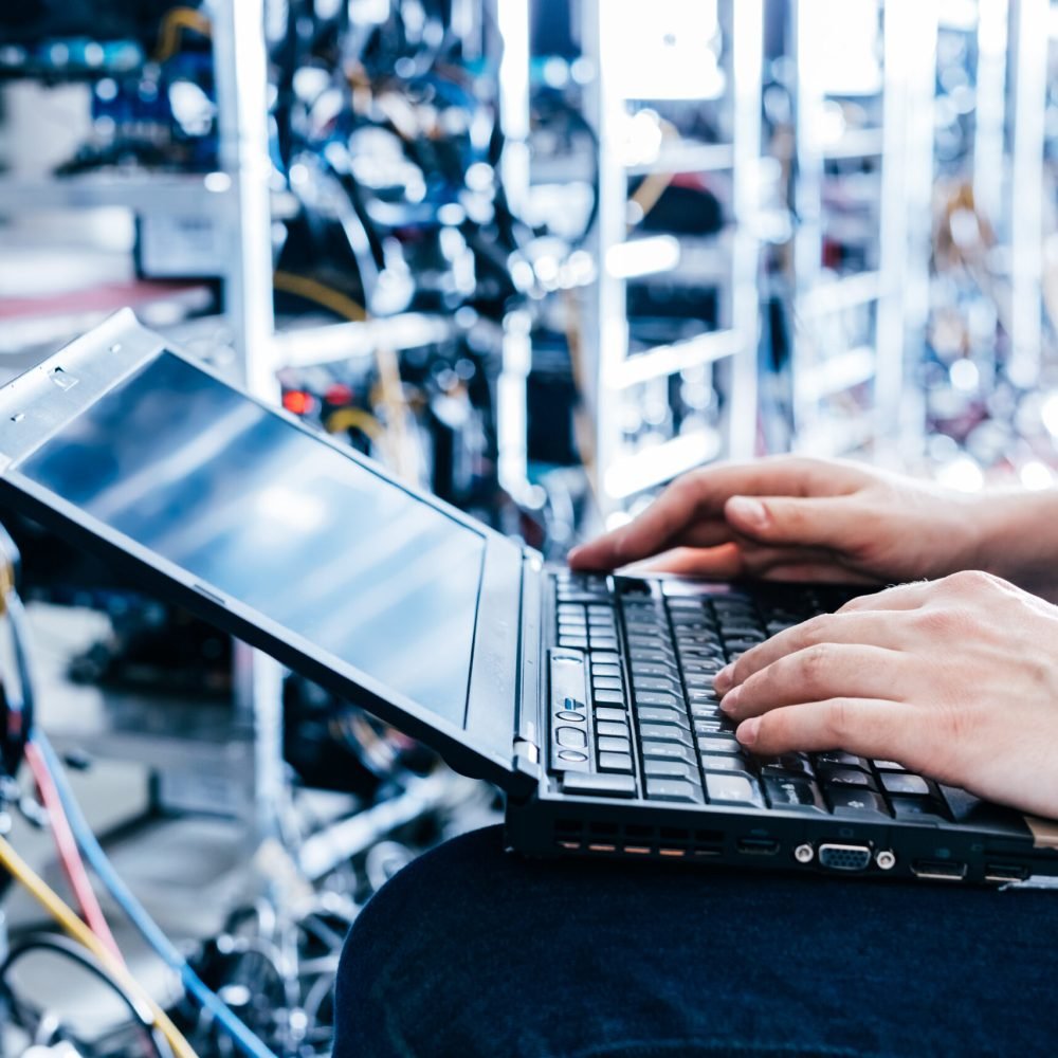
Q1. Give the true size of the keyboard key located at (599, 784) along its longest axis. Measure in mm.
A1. Best guess, 23 millimeters.

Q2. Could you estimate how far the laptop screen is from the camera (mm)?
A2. About 808 millimeters from the camera.

